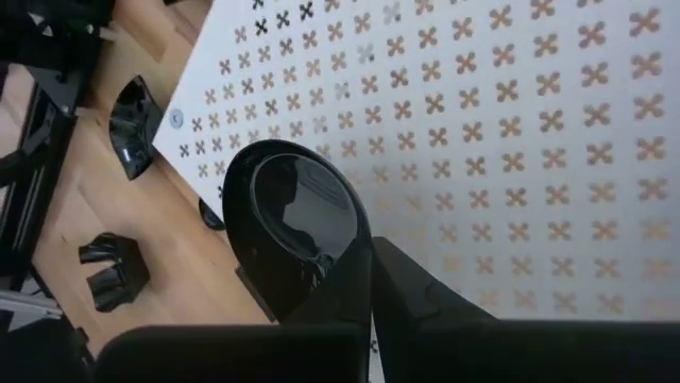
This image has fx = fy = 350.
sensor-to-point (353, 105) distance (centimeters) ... 13.1
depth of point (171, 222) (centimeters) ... 39.0
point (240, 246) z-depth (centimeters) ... 13.7
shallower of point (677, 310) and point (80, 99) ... point (677, 310)
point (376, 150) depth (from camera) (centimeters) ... 12.9
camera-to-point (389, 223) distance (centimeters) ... 13.0
